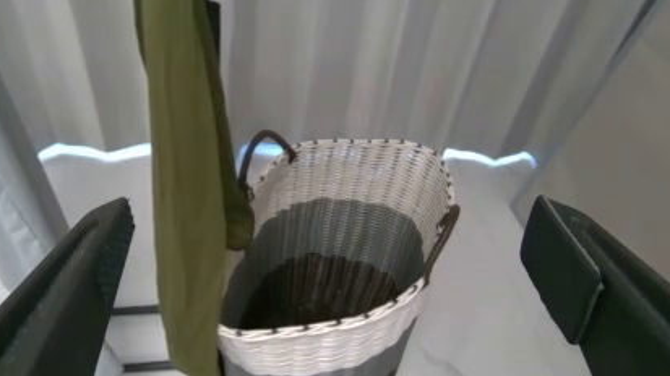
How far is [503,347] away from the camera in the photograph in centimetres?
126.3

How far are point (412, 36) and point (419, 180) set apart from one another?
19.78 inches

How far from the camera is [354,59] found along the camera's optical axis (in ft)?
4.767

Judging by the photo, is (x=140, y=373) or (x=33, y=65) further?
(x=33, y=65)

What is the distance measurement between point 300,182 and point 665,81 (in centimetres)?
84.2

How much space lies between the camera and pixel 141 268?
4.026 feet

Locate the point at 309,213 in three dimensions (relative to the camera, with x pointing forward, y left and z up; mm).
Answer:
(1071, 55, -53)

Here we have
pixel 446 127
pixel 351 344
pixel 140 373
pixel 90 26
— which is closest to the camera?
pixel 351 344

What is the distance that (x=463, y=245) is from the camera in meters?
1.502

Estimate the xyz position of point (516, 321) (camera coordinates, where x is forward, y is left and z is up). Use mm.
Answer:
(1331, -452, -337)

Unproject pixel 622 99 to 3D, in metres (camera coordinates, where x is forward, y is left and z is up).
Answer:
(1.330, -0.684, 0.209)

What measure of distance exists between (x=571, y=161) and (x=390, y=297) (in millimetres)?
688

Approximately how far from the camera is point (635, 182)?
1.263 meters

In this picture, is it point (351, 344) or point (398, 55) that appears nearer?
point (351, 344)

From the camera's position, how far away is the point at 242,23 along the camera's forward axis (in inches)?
50.95

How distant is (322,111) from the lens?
60.97 inches

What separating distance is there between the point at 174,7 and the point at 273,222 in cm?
64.9

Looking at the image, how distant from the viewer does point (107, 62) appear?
4.404 ft

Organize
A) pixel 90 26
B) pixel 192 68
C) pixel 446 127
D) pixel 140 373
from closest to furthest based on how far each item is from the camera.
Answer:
pixel 192 68, pixel 140 373, pixel 90 26, pixel 446 127

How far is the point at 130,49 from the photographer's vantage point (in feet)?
4.378

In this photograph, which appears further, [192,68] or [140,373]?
[140,373]

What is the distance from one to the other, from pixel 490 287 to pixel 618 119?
51.2cm

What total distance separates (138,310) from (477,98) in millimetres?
1109
